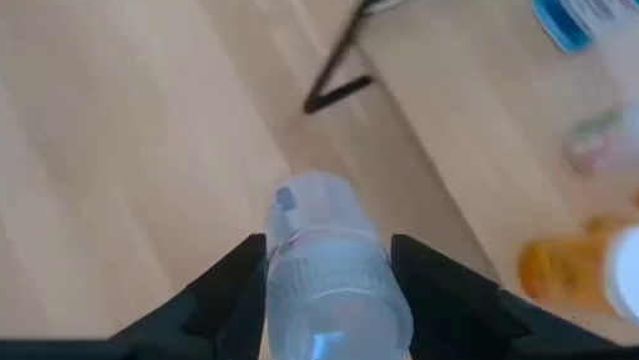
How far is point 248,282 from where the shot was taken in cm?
7.6

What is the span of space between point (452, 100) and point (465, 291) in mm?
201

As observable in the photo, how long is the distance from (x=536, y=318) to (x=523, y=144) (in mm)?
220

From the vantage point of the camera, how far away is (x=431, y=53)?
0.258m

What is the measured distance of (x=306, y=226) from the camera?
0.101 metres

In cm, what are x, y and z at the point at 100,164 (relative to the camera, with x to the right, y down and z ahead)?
(-19.0, -1.3, 34.1)

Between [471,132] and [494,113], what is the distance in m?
0.021

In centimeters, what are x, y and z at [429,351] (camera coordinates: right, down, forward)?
(2.2, 3.4, 8.3)

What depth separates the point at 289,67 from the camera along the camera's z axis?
0.393m

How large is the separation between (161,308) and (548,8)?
0.300 meters

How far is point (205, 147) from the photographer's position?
1.192 ft

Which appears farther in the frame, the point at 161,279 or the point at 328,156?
the point at 328,156

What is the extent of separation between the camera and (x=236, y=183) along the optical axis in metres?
0.364

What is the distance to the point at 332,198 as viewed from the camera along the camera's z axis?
0.118 m

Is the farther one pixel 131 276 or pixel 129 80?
pixel 129 80

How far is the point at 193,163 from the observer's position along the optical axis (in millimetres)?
358

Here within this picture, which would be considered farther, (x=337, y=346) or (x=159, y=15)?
(x=159, y=15)

